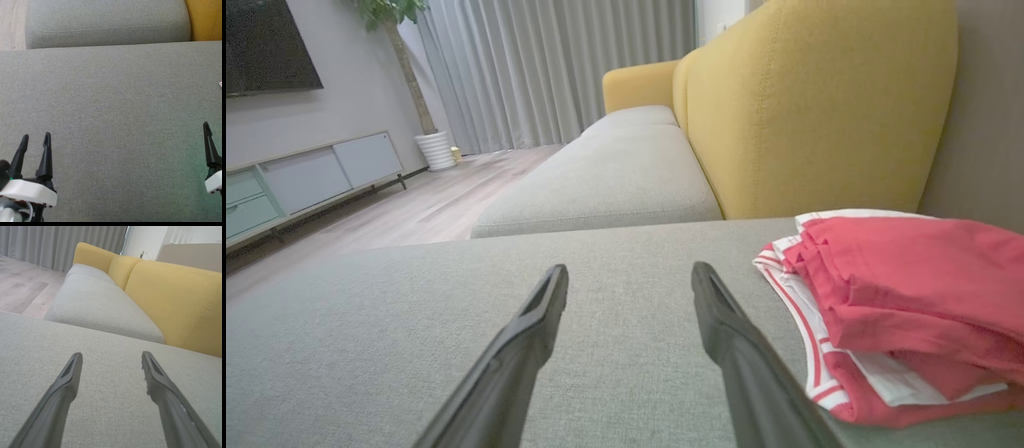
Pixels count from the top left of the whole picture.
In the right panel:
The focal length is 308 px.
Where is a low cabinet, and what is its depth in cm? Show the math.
Position in the image: (307, 180)
Endpoints: (295, 152), (315, 209)
Apparent span = sqrt((315 - 295)^2 + (209 - 152)^2) = 60 px
Real span ≈ 36.3 cm
Distance = focal length * real span / apparent span = 308 * 36.3 / 60 = 186.3 cm
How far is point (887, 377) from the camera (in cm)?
17.2
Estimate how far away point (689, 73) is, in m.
1.375
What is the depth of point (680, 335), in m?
0.240
